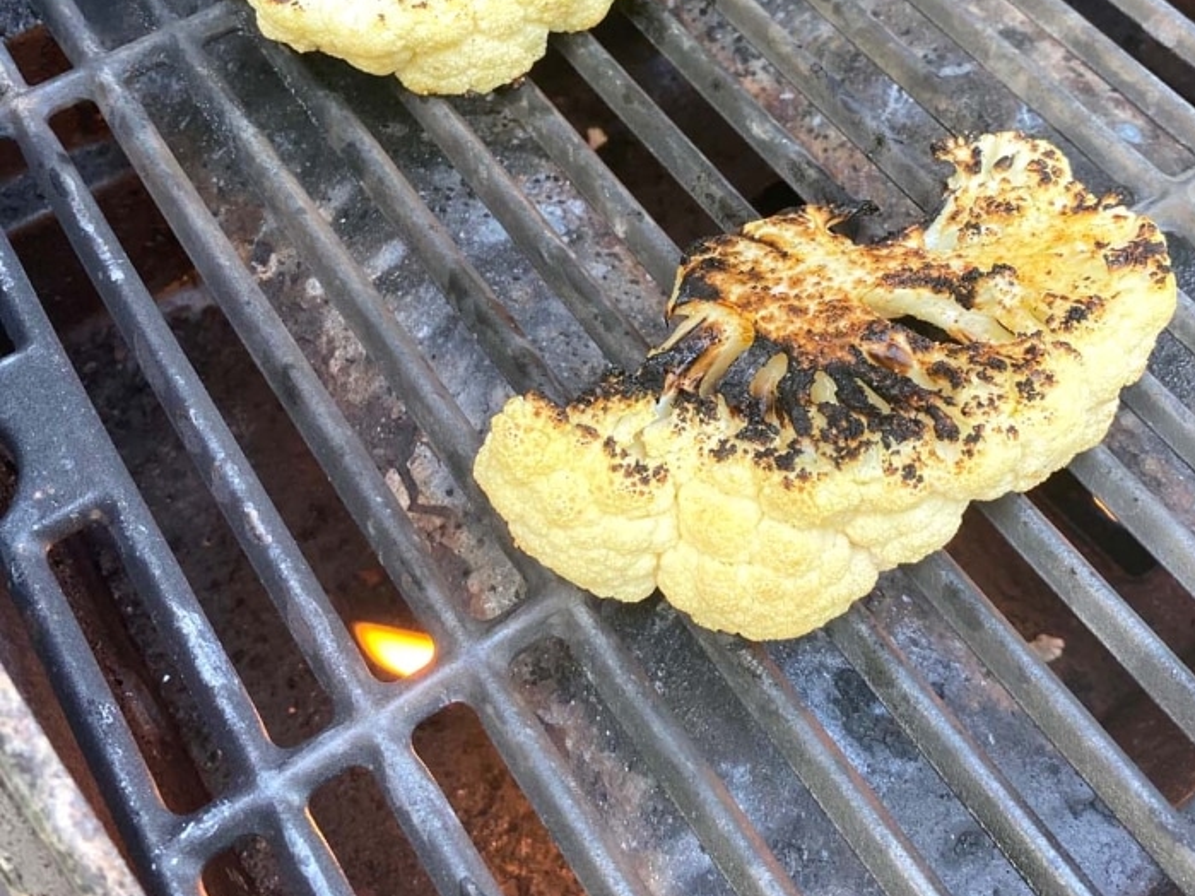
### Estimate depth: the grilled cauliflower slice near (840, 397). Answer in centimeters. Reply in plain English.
The camera is separated from the grilled cauliflower slice near (840, 397) by 43.5 centimeters.

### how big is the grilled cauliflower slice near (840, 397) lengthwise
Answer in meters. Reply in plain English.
In the real world, the longest dimension of the grilled cauliflower slice near (840, 397) is about 0.150 meters.

